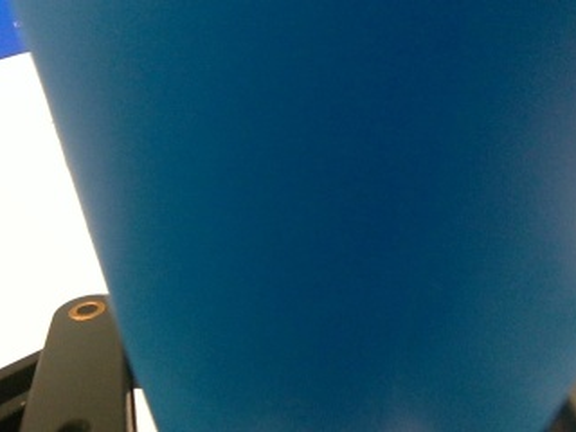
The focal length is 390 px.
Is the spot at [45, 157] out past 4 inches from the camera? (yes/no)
Yes.
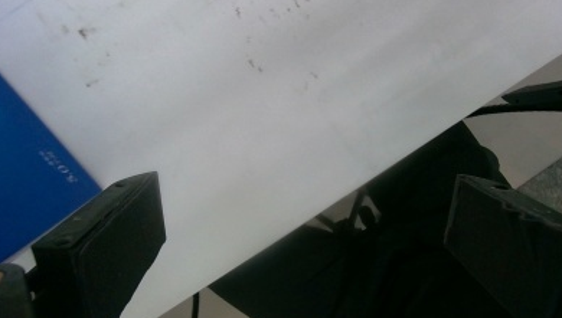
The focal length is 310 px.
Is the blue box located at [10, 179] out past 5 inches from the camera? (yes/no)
Yes.
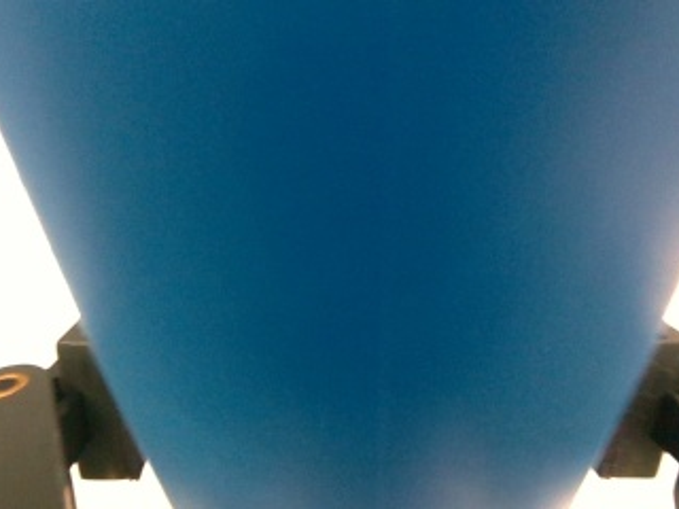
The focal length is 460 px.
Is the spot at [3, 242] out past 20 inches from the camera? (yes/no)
No.
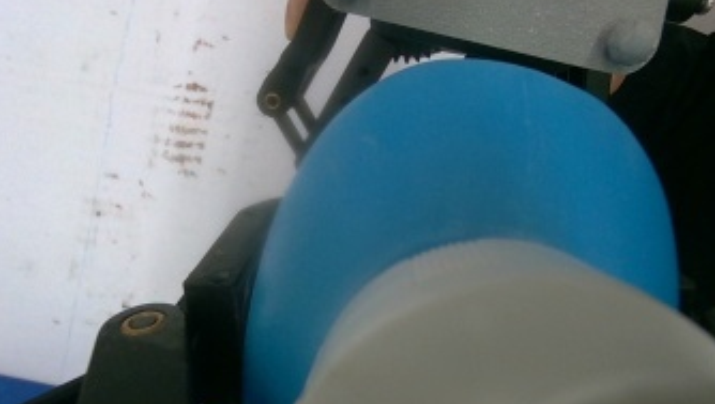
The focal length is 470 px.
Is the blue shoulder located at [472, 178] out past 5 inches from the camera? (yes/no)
No.
